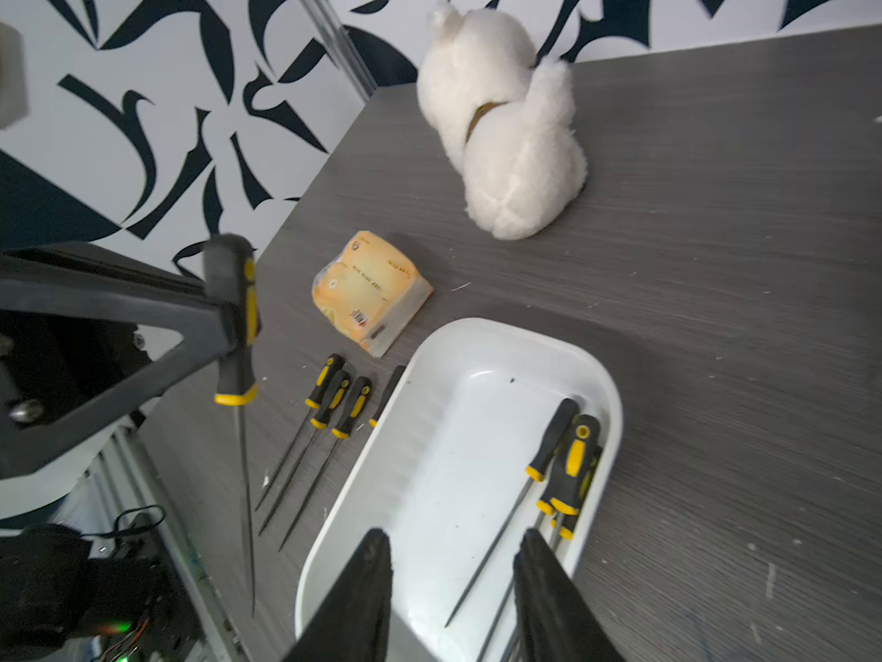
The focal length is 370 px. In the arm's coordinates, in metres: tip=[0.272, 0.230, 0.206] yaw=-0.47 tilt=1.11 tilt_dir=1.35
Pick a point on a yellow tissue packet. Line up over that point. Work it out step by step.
Yellow tissue packet: at (370, 290)
Going straight down, the gripper lands at: (595, 577)
Error right in the picture ≈ -0.180 m
Error up in the picture ≈ 0.248 m
Picture right, in the arm's axes = (cos(yaw), sin(yaw)) = (cos(-0.47), sin(-0.47)) = (0.892, -0.453)
Picture up, in the arm's axes = (-sin(yaw), cos(yaw)) = (0.453, 0.892)
Move = error right · picture right + error up · picture up = -0.180 · (0.892, -0.453) + 0.248 · (0.453, 0.892) = (-0.048, 0.303) m
Goal = tip + move = (0.272, 0.230) + (-0.048, 0.303) = (0.224, 0.533) m
Distance to move = √((-0.048)² + 0.303²) = 0.307 m
Lined up before moving (within 0.02 m)? 0.307 ≥ 0.02, so no
